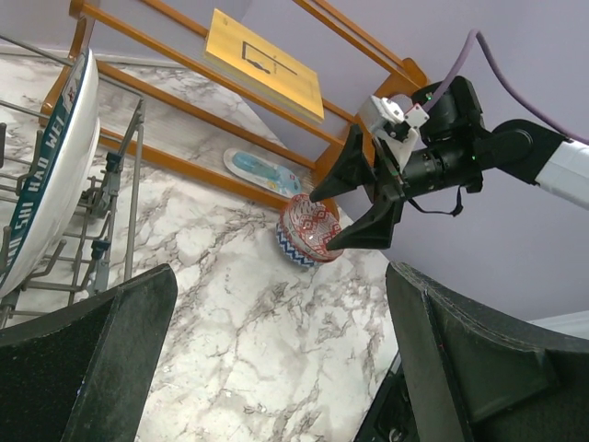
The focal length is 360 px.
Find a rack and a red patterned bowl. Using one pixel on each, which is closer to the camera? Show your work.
Rack: at (93, 206), depth ≈ 39.1 cm
Red patterned bowl: at (307, 223), depth ≈ 61.0 cm
Comparison: 39.1 < 61.0
Answer: rack
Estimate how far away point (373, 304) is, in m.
0.65
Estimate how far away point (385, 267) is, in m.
0.76
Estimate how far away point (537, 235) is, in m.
0.66
